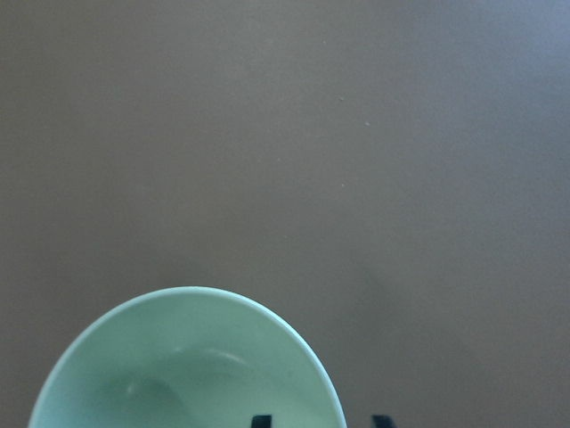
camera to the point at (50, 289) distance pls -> Approximately 25.2 cm.
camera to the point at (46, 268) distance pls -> Approximately 25.6 cm.
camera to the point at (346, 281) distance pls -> Approximately 23.5 cm.
